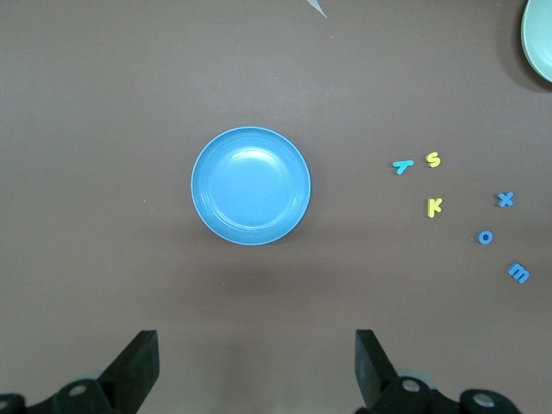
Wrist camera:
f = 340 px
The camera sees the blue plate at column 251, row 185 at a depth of fifty-seven centimetres.
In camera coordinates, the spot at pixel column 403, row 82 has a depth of fifty-five centimetres.
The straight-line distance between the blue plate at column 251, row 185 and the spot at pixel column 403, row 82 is thirty-one centimetres.
